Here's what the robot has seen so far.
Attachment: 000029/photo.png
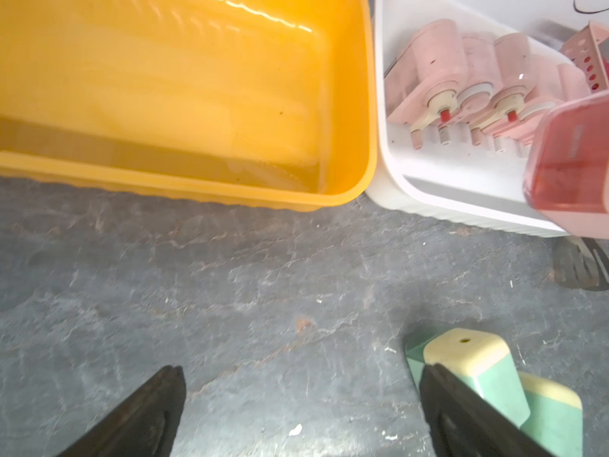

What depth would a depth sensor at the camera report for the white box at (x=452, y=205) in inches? 9 inches
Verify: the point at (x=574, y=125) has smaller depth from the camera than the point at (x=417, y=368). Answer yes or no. yes
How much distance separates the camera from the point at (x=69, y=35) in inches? 9 inches
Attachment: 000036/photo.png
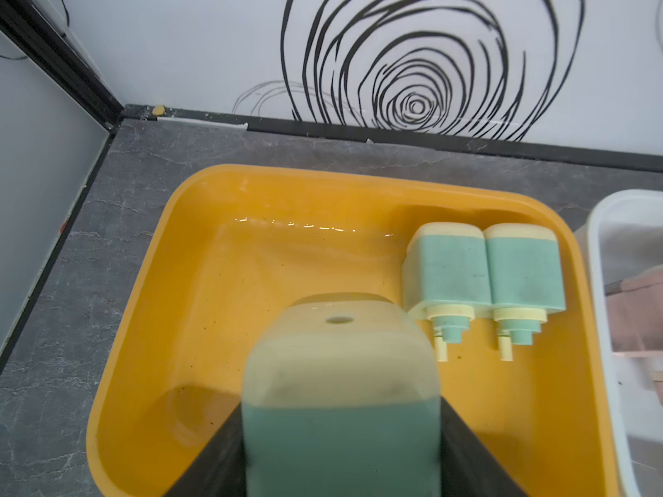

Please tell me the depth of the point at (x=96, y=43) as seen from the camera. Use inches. 14 inches
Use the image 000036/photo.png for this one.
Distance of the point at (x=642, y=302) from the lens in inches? 8 inches
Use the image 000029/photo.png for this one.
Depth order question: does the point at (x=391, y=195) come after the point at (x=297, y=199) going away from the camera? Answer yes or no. yes
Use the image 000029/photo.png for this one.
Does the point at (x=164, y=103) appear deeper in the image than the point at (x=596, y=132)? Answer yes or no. yes
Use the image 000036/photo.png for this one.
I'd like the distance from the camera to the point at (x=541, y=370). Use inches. 9 inches
